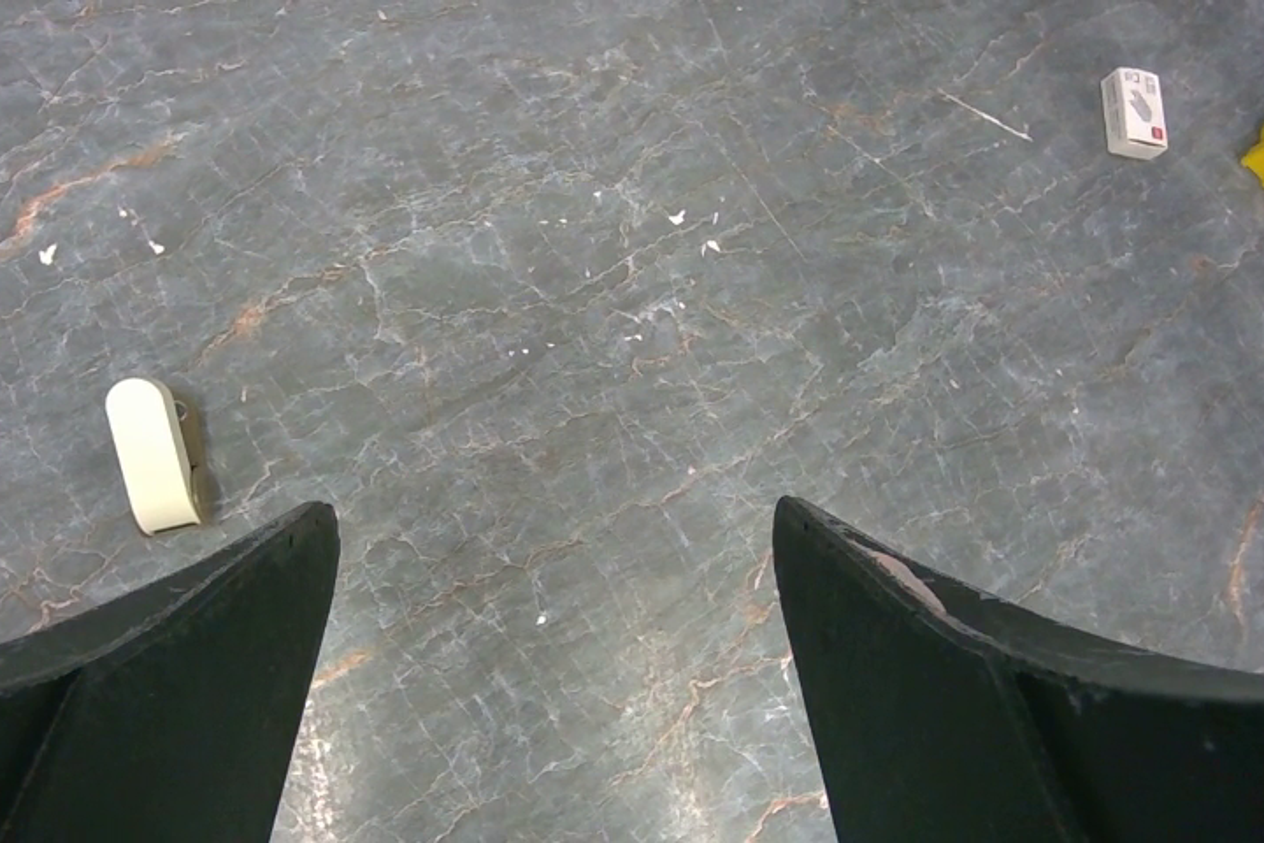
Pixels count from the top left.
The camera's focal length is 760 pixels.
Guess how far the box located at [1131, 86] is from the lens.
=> 48.9 cm
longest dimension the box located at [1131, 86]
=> 5.9 cm
